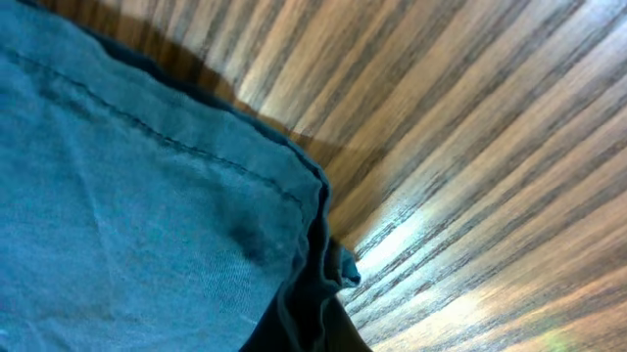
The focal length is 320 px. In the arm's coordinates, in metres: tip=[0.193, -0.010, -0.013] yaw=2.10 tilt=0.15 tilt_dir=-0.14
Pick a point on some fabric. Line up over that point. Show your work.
Fabric: at (170, 255)
Where the gripper would land: (310, 290)
Gap right in the image ~ -0.039 m
Gap up in the image ~ 0.012 m
Image right, in the arm's axes = (cos(yaw), sin(yaw)) = (cos(2.10), sin(2.10)) = (-0.505, 0.863)
Image up, in the arm's axes = (-sin(yaw), cos(yaw)) = (-0.863, -0.505)
Move = gap right * image right + gap up * image up = -0.039 * (-0.505, 0.863) + 0.012 * (-0.863, -0.505) = (0.009, -0.040) m
New position = tip + move = (0.193, -0.010) + (0.009, -0.040) = (0.202, -0.050) m
Distance to move = sqrt(0.009**2 + (-0.040)**2) = 0.041 m
Lined up already (within 0.02 m)? 0.041 >= 0.02, so no
